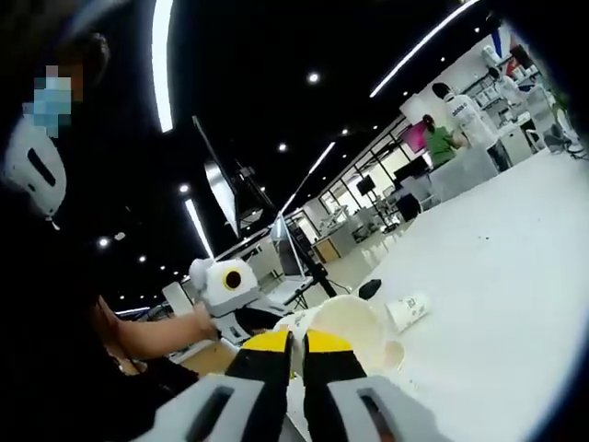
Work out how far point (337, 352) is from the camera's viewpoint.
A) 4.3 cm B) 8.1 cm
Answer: B) 8.1 cm
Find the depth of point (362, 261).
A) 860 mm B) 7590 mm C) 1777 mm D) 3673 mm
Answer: D) 3673 mm
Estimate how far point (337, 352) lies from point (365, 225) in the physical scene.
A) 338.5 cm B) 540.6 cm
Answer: B) 540.6 cm
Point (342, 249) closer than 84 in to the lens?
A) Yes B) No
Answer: B) No
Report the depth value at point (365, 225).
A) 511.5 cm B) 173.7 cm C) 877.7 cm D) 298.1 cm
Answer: A) 511.5 cm
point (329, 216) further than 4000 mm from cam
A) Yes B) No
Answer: A) Yes
